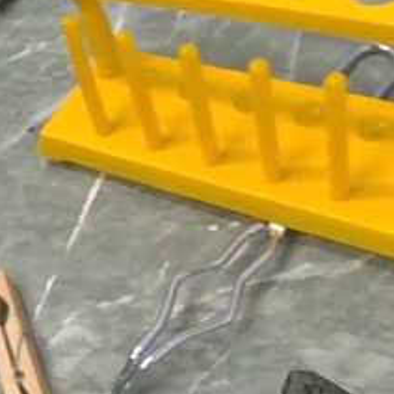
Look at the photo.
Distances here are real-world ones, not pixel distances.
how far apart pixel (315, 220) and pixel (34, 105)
191 millimetres.

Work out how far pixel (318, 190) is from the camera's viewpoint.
372 millimetres.

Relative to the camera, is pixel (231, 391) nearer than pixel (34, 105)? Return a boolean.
True

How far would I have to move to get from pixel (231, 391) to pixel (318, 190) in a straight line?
97 millimetres.

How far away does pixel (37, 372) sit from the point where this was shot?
361 millimetres.

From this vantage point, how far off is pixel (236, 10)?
350 millimetres.

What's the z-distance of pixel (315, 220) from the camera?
369 millimetres.

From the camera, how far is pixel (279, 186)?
378 millimetres.

